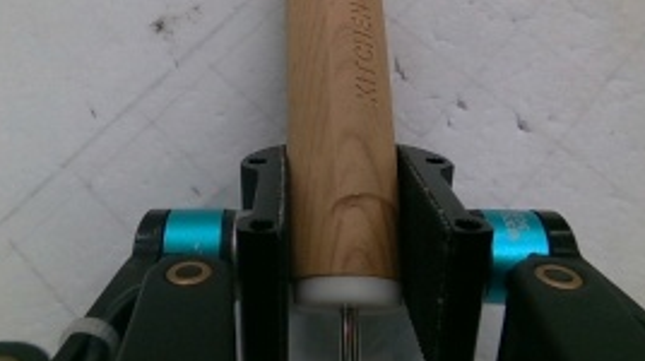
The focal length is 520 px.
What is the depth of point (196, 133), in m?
0.121
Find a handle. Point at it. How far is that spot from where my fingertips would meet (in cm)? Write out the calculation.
Where the fingertips would meet: at (336, 203), depth ~ 11.4 cm
Handle: at (342, 155), depth ~ 8.6 cm
Forward = object depth - fingertip depth = 8.6 - 11.4 = -2.8 cm
Right of the fingertips ~ -0.1 cm
Down from the fingertips ~ -1.0 cm
Total distance = sqrt(forward**2 + right**2 + down**2) = sqrt((-2.8)**2 + (-0.1)**2 + (-1.0)**2) = 3.0 cm
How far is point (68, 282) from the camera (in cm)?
11.0
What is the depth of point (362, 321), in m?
0.103
